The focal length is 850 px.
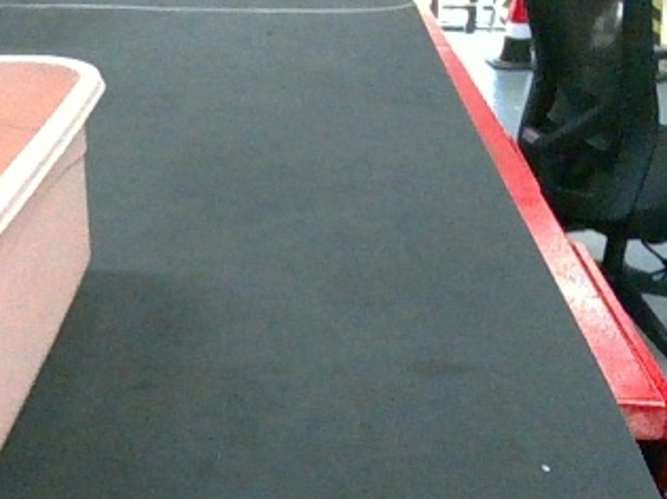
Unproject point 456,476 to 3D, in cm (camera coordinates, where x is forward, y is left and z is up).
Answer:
(42.9, -6.3, -11.7)

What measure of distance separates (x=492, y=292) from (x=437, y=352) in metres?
0.099

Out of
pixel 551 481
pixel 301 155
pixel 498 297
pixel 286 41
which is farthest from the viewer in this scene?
pixel 286 41

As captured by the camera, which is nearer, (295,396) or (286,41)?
(295,396)

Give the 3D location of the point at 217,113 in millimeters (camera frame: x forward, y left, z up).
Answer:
(999, 136, 157)

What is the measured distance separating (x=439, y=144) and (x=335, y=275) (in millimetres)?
330

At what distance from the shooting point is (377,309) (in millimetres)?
591

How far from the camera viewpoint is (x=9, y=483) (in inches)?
16.12

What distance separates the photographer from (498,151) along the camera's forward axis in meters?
0.916

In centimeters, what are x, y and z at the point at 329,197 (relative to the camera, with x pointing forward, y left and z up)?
(78.2, 0.5, 4.6)

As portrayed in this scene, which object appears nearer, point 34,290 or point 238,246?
point 34,290

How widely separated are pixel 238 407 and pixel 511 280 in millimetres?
256

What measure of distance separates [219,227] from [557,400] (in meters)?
0.333

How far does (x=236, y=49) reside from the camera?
50.48 inches

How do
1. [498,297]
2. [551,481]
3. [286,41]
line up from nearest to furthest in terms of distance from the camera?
1. [551,481]
2. [498,297]
3. [286,41]

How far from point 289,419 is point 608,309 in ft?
0.855

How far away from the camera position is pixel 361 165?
861 millimetres

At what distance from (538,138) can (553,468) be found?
1499 millimetres

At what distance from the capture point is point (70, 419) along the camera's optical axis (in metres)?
0.458

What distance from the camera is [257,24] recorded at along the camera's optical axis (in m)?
1.448

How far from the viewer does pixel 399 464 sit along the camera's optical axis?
1.433 feet

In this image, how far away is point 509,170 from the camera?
86.3 cm

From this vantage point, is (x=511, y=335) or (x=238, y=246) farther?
(x=238, y=246)
